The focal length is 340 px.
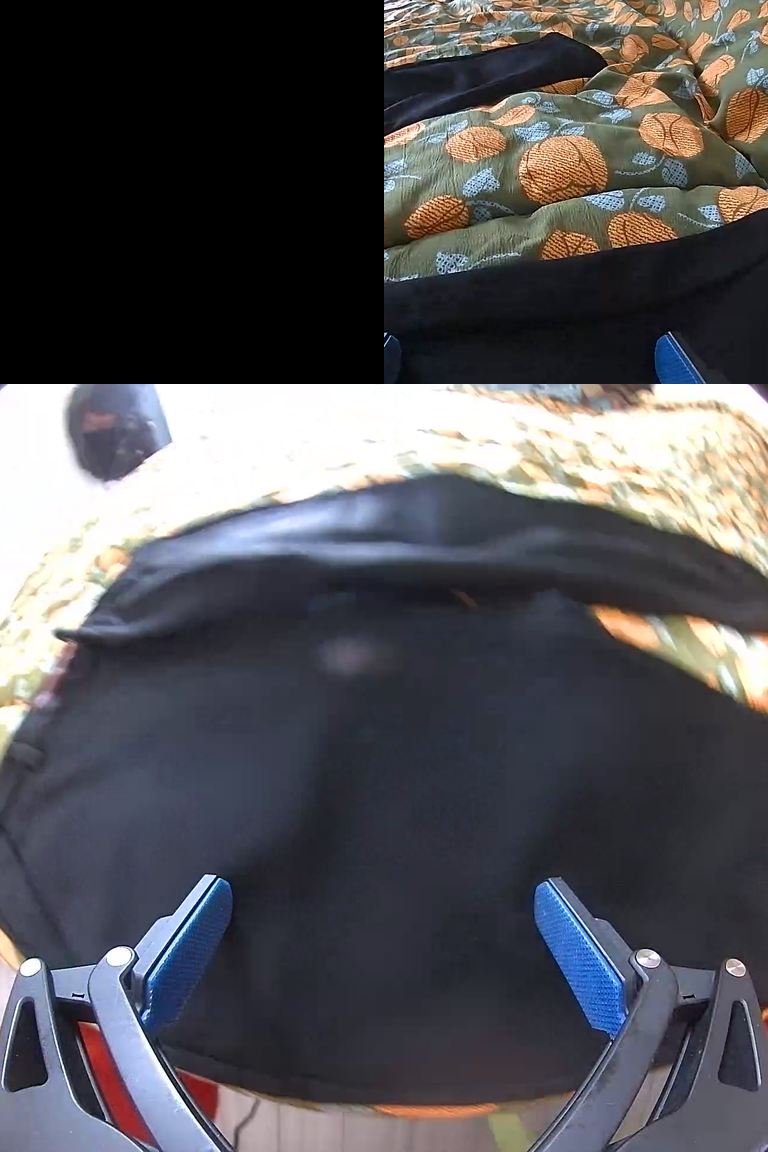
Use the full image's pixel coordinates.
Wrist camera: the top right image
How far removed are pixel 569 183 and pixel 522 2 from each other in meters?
0.593

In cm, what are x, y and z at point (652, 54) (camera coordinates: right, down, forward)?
(8.7, -15.2, 34.9)

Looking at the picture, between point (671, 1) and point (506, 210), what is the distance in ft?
1.402

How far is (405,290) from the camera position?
119 mm

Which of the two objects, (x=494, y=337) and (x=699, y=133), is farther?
(x=699, y=133)

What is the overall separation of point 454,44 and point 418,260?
0.384m

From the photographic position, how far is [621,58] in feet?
1.144

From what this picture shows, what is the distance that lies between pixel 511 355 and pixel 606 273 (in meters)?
0.047

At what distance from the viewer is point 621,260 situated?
0.131 m

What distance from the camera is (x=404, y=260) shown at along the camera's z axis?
0.139 meters

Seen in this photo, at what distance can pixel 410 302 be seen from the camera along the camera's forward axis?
0.380 feet

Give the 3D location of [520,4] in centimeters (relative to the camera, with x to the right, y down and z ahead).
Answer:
(-9.3, -37.5, 59.7)

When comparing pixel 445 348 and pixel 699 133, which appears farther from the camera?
pixel 699 133

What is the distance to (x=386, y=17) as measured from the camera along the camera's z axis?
2.268 feet

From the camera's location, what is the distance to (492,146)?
0.199 m

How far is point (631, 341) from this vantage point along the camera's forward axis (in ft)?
0.367

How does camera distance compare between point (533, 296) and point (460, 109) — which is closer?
point (533, 296)
